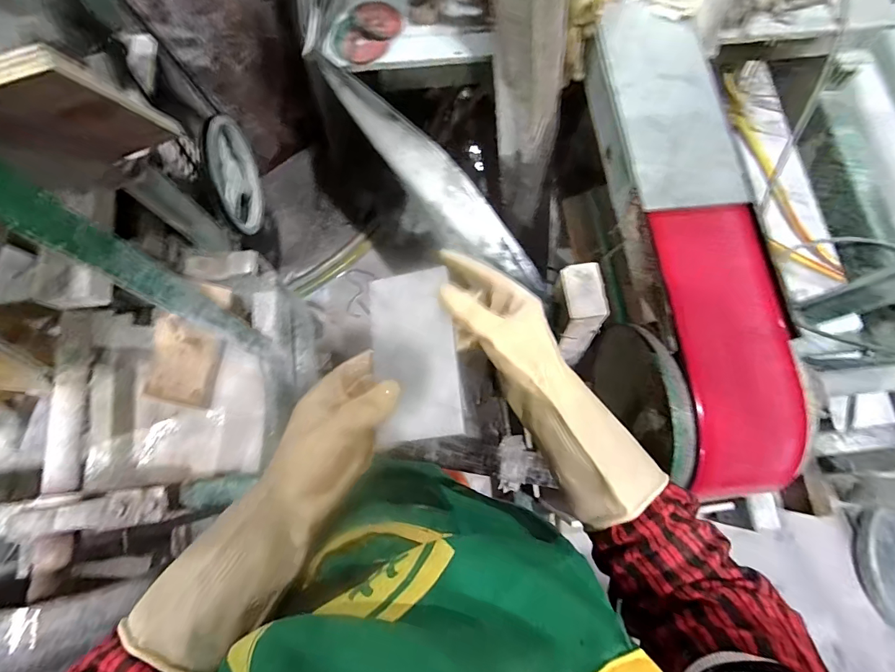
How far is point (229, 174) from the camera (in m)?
0.803
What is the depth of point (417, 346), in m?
0.362
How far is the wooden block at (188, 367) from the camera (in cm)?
82.0
